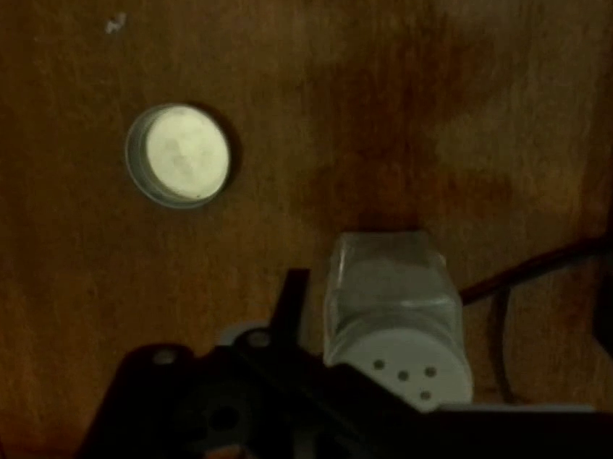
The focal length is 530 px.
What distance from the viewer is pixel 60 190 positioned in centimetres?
24.6

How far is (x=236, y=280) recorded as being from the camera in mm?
249

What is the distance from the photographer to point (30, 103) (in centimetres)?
23.7

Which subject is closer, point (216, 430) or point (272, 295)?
point (216, 430)

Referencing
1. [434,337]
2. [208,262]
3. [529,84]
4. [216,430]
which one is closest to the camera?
[216,430]

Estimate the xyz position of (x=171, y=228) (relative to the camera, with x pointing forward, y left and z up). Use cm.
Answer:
(24.5, 6.0, 0.1)

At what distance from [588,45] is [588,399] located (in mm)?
164

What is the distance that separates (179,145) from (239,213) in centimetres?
3.9

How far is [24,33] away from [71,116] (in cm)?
3.6

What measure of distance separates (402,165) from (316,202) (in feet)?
0.134

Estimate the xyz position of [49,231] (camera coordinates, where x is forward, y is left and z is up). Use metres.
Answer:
(0.251, 0.116, -0.001)

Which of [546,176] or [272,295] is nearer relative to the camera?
[546,176]

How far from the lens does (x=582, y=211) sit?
226 millimetres

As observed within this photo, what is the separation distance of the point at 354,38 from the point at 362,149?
0.046 meters

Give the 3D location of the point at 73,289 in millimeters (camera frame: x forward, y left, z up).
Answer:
(258, 108, -28)

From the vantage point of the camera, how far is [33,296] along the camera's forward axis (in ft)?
0.854

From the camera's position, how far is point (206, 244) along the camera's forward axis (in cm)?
24.6

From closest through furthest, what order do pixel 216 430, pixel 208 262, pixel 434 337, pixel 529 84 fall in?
pixel 216 430 < pixel 434 337 < pixel 529 84 < pixel 208 262

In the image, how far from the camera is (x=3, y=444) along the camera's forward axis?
283mm

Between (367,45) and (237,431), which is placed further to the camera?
(367,45)

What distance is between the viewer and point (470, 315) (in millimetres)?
242

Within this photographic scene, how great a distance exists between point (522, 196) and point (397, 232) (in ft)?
0.186

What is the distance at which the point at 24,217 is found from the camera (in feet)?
0.822
